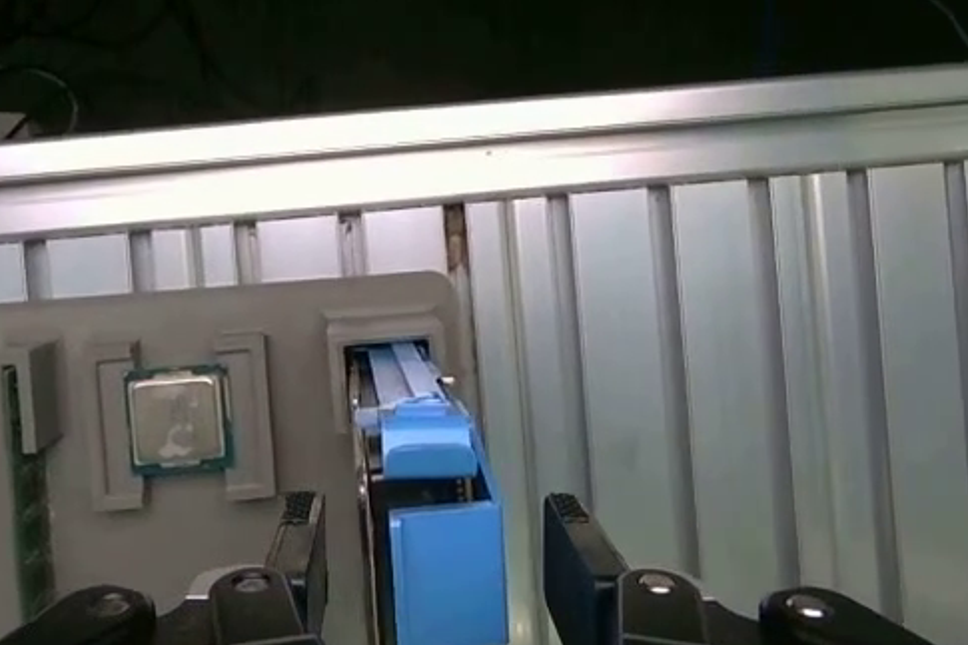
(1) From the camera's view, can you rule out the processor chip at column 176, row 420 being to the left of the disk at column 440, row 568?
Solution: No
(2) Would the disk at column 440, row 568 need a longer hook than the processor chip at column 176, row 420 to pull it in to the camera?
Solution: No
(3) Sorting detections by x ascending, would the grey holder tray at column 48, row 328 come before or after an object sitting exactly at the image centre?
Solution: Before
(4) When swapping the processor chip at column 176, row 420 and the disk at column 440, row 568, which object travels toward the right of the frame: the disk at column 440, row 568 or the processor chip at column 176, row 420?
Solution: The processor chip
